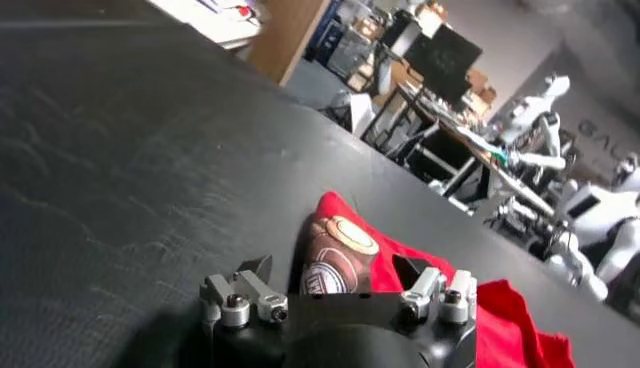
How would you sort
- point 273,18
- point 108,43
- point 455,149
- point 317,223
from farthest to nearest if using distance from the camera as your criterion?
1. point 455,149
2. point 273,18
3. point 108,43
4. point 317,223

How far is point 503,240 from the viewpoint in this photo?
0.633 metres

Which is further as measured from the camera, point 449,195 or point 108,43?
point 449,195

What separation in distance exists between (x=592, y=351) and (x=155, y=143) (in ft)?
1.999

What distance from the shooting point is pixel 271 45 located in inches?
41.11

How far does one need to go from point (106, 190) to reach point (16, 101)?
86 mm

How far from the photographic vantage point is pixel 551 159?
97.76 inches

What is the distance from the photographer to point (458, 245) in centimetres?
46.8

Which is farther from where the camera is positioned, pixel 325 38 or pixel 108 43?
pixel 325 38

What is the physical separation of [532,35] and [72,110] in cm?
771.2

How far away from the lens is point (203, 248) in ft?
0.660

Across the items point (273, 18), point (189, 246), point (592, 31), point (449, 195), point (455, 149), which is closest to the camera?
point (189, 246)

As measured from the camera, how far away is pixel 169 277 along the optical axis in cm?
17.3

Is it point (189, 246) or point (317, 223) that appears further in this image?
point (317, 223)

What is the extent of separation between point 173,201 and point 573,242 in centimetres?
183.2

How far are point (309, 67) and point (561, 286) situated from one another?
4.938m

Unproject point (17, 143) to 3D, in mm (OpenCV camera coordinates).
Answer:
(-169, -23, 182)

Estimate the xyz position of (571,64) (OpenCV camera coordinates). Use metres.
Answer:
(4.696, -2.259, 6.084)

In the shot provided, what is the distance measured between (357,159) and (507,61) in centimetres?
727.6

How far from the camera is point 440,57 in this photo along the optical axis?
2048 millimetres

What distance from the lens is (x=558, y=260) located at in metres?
1.746

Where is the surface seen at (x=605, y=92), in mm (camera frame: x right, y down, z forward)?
(5278, -1718, 6026)

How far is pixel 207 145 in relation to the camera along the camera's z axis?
0.292 meters
